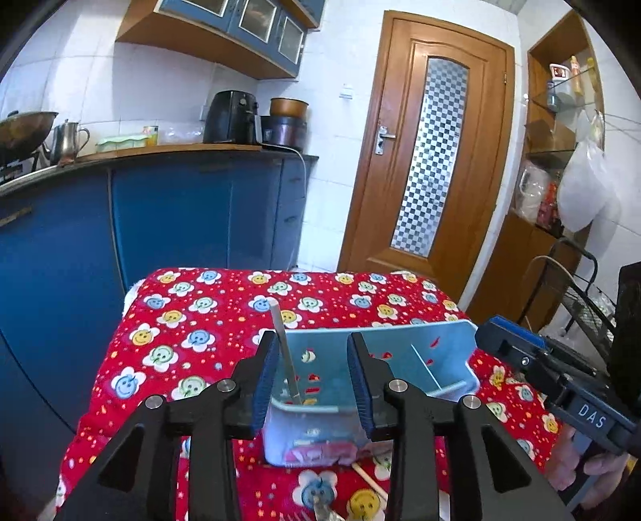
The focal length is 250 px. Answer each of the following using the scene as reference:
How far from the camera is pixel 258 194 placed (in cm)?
101.0

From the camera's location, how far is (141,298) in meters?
0.299

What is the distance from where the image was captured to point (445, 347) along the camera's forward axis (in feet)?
0.694

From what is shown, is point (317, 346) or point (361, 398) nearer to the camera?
point (361, 398)

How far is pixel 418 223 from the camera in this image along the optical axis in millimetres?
1386

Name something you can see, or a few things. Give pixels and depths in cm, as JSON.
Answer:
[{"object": "wooden door", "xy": [433, 160], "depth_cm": 120.3}, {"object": "white-tiled kitchen wall", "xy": [168, 100], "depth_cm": 79.6}]

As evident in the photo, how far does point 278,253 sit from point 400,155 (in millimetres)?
916

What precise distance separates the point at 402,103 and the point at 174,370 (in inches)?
61.16

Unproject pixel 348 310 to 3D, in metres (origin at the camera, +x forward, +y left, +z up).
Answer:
(0.375, -0.051, -0.055)

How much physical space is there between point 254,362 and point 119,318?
2.144ft

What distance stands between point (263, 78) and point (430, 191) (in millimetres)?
1304

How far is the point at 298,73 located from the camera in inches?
47.41

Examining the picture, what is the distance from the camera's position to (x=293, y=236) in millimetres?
1531

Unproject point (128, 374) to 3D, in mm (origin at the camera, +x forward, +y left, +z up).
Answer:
(189, 195, -105)

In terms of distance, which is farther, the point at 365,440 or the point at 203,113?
the point at 203,113

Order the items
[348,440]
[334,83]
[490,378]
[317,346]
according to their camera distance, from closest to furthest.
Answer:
[348,440]
[317,346]
[490,378]
[334,83]

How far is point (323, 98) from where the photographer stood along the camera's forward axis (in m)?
1.244

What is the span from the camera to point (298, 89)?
125.6cm
